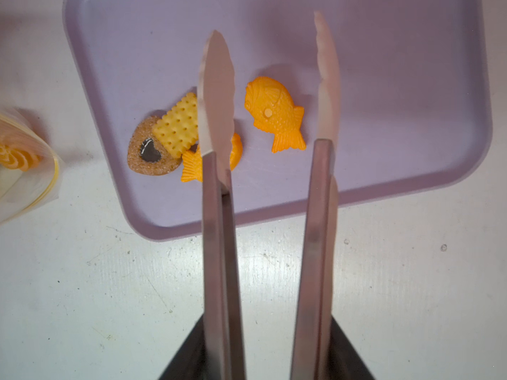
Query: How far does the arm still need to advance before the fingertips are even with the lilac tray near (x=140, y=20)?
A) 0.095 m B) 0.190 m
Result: B
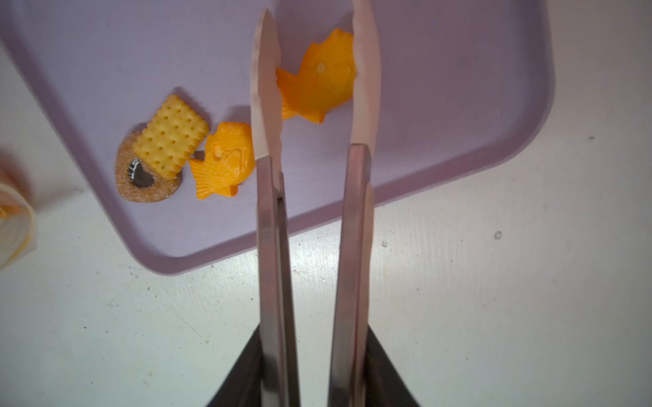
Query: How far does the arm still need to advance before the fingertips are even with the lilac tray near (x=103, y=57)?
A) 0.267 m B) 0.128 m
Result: B
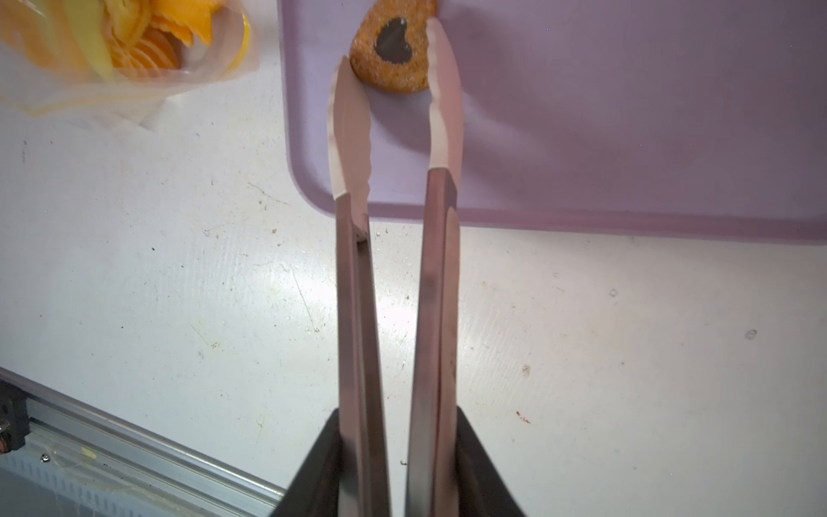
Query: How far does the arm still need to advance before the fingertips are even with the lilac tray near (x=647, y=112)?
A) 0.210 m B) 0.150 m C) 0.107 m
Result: C
